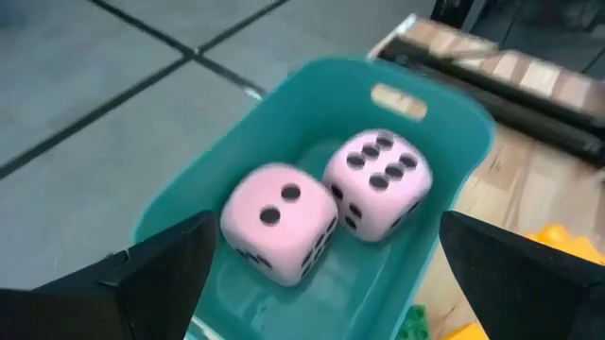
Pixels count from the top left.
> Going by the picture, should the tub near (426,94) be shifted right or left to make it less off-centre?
left
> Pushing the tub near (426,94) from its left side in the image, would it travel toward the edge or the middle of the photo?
the edge
